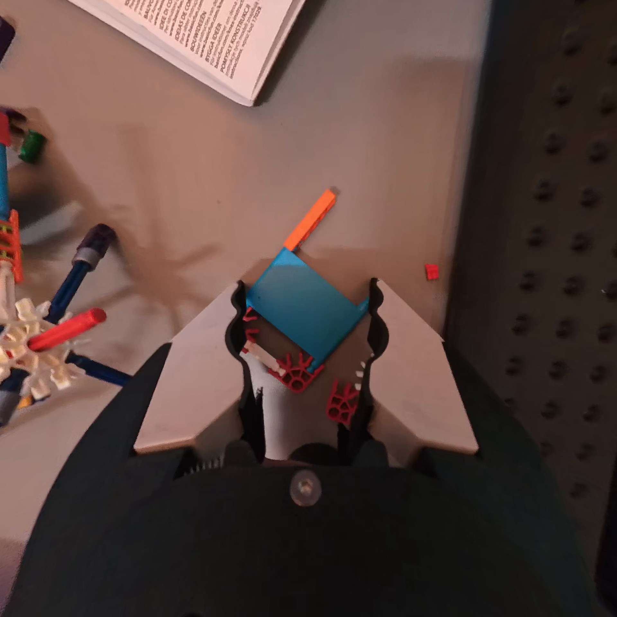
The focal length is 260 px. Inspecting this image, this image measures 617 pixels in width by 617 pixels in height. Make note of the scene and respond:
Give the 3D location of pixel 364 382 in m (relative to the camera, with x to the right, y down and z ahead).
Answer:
(0.017, 0.022, 0.077)

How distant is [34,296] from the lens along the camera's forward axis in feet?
0.503

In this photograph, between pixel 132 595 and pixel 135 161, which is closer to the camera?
pixel 132 595

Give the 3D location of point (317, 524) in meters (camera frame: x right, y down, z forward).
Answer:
(0.002, 0.037, 0.045)

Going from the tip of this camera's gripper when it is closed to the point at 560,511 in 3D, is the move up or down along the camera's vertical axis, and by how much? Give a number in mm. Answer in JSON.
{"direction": "down", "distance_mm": 54}

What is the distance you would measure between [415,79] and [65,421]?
286 mm

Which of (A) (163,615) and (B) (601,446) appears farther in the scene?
(B) (601,446)

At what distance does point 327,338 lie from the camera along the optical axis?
0.149m

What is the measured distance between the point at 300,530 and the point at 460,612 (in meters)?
0.024

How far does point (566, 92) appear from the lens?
0.404ft

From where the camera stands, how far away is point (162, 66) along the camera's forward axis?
143mm

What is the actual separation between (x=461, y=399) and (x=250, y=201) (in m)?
0.139

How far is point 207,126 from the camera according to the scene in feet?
0.478

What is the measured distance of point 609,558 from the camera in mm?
165

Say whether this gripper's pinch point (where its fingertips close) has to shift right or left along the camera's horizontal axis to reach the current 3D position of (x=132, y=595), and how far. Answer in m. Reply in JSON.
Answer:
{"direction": "left", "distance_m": 0.026}

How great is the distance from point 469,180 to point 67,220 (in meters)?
0.230

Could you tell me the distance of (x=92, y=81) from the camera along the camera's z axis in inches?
5.66

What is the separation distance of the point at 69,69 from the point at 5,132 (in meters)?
0.051

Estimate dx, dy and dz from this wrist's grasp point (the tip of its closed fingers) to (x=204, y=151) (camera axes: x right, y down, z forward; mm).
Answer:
(-59, -73, -5)

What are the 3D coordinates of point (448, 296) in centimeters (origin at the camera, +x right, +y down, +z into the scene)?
(8.2, -0.7, 15.2)

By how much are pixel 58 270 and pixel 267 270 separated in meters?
0.124

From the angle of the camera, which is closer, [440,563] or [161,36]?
[440,563]

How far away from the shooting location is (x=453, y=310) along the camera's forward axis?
0.144 m

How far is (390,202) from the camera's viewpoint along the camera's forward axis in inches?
5.84

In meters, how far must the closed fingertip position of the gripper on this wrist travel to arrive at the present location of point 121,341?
0.118
